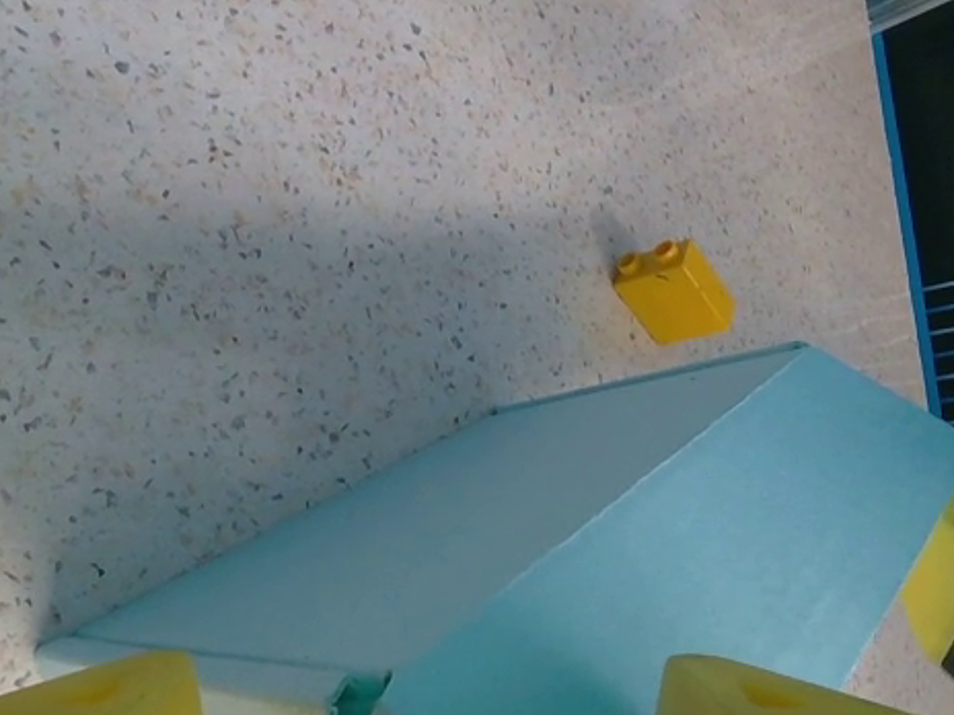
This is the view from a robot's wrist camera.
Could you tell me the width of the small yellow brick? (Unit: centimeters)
3.6
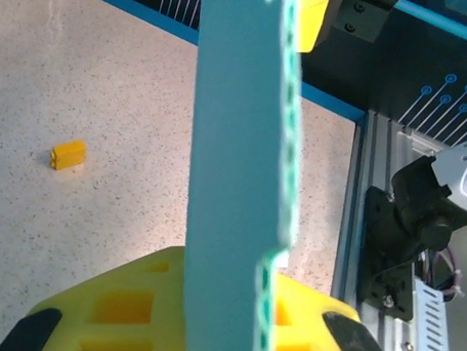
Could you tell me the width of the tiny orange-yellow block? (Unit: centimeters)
4.5
